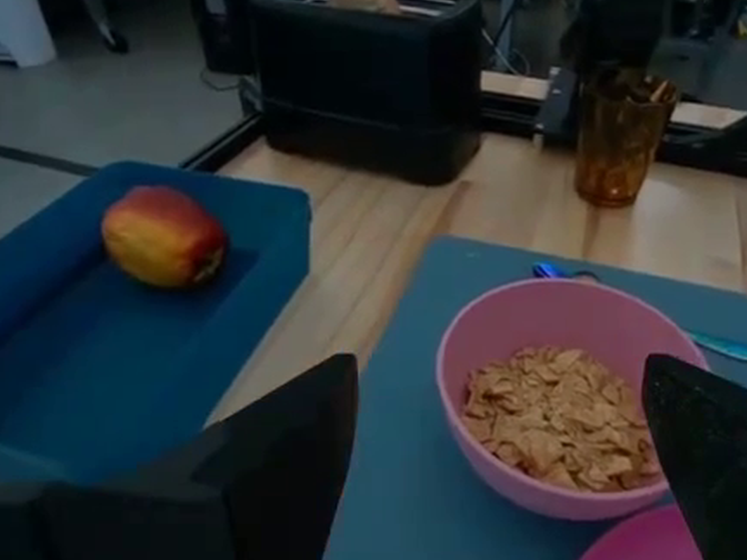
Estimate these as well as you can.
Prompt: With col = 1 - int(2 * x / width), which index would the apple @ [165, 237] get, column 0 or column 1?
1) column 0 2) column 1
Response: 2)

Prompt: After a top-bottom mirror of this image, would the part of the bowl @ [536, 313] sit in the left or right half?
1) right 2) left
Response: 1)

Prompt: Which side edge, left or right, would the apple leave the frame through if it took the longest horizontal path out?
1) left 2) right
Response: 2)

